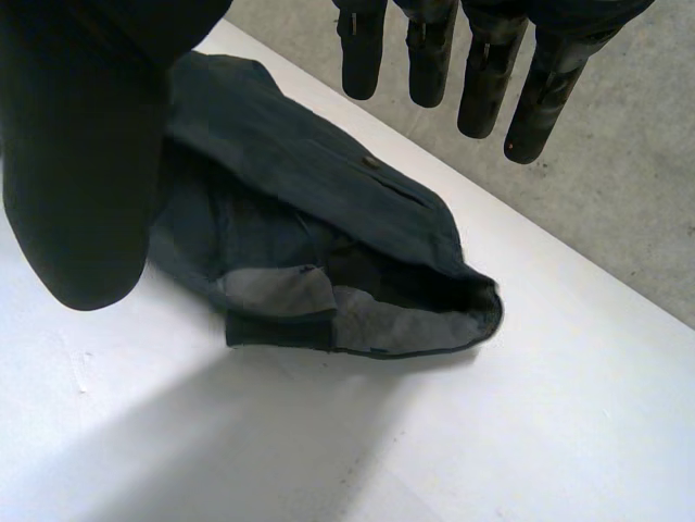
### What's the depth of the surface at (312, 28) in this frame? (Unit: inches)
Around 29.8 inches.

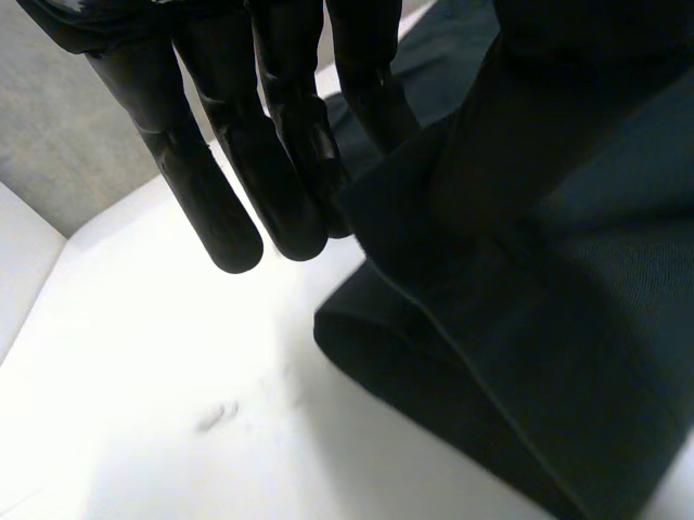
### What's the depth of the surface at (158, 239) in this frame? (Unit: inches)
Around 18.6 inches.

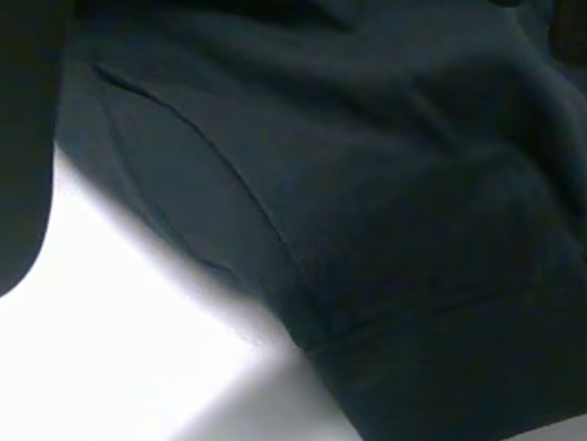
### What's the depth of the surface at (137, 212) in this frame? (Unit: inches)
Around 9.8 inches.

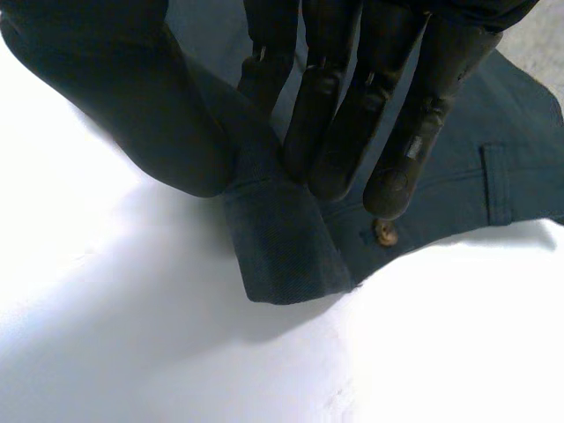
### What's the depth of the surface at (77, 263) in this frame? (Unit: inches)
Around 5.1 inches.

